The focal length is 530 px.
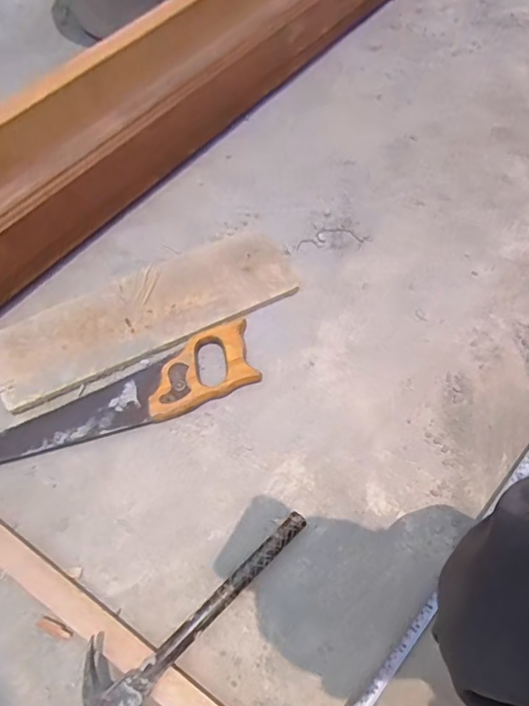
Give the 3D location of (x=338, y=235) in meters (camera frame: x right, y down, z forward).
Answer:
(0.121, -0.179, 0.864)

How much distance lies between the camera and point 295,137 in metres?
0.992

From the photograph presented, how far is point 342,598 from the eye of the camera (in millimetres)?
547

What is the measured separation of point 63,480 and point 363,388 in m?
0.399

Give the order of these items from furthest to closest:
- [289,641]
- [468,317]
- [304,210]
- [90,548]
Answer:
[304,210] → [468,317] → [90,548] → [289,641]

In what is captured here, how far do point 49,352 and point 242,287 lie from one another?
27.7 cm

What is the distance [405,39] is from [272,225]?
58.6 centimetres

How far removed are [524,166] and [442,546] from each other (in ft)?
2.292

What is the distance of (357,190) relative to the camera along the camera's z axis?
918mm

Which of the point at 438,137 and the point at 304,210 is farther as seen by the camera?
the point at 438,137

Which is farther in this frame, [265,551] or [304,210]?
[304,210]

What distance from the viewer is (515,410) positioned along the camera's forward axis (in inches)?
26.17

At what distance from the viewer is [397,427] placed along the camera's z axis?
0.667m

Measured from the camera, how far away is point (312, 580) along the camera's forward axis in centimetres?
56.0

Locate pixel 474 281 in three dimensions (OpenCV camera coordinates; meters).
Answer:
(0.322, -0.105, 0.797)

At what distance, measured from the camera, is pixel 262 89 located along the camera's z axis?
3.522ft

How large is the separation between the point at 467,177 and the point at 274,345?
476mm

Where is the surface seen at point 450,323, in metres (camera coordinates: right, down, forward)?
(0.272, -0.040, 0.755)

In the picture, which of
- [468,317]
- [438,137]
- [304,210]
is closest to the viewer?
[468,317]

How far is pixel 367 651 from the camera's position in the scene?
1.679ft

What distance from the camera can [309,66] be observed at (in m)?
1.111

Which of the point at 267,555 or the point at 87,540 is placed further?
the point at 87,540

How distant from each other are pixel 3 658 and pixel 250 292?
54.5 centimetres
